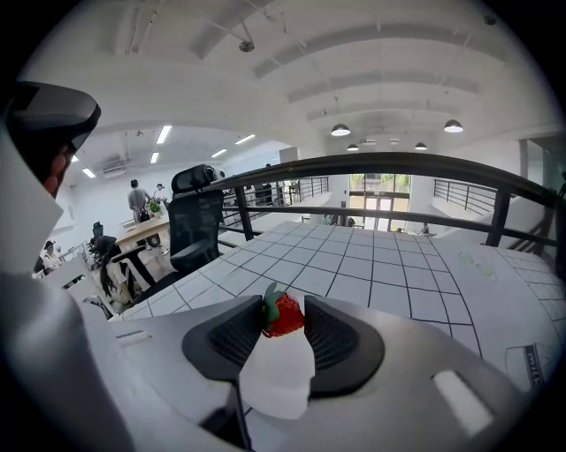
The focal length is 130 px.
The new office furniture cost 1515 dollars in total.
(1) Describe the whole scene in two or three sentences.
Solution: A gripper with black fingers holds a red strawberry with a green top above a white surface marked with a dark grid. Behind it are a dark railing and a black office chair in a bright, white-walled room with lights on the ceiling. A few people can be seen near a desk on the left.
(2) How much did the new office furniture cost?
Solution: The new office furniture cost 1515 dollars.
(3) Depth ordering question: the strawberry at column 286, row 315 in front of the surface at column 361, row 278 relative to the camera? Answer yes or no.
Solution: yes
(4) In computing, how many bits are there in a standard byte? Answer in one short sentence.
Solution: A standard byte has eight bits.
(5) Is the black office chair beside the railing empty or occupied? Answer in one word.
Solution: Empty
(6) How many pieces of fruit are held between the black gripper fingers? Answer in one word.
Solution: One
